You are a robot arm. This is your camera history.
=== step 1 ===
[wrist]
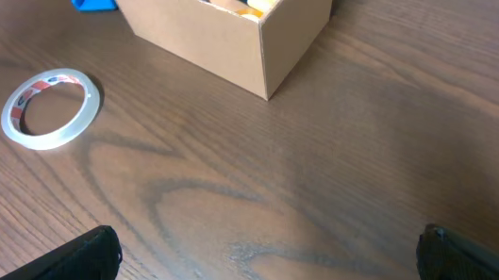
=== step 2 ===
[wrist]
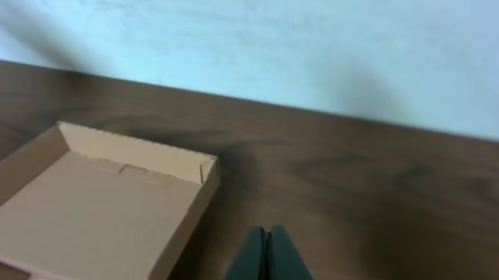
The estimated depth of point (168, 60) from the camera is 483 mm.
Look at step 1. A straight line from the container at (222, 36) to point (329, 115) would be 125 mm long.
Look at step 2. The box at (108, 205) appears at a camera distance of 309 mm.
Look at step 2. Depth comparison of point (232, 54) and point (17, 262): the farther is point (232, 54).
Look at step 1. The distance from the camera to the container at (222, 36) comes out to 265 mm.
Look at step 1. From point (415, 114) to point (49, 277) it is 302 mm.
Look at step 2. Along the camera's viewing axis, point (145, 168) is 347 mm out.
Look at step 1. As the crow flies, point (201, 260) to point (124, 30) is 289 mm.
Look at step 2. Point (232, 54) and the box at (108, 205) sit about 254 mm from each other.
